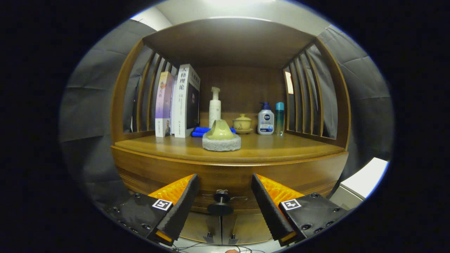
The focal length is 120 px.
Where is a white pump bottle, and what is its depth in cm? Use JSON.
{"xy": [214, 106], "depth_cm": 39.7}
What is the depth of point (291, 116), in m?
0.45
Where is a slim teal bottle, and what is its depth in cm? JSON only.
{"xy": [279, 117], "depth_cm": 41.3}
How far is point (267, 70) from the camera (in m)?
0.47
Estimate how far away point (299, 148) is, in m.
0.20
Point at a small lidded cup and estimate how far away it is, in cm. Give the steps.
Location: (242, 124)
Endpoints: (233, 124), (251, 123)
Apparent size = √((251 − 233)² + (124 − 123)²) = 18 px
Physical size ≈ 6.7 cm
Depth = focal length × physical size / apparent size = 120 × 6.7 / 18 = 44.7 cm
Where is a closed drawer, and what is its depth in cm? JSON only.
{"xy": [225, 181], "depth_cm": 15.3}
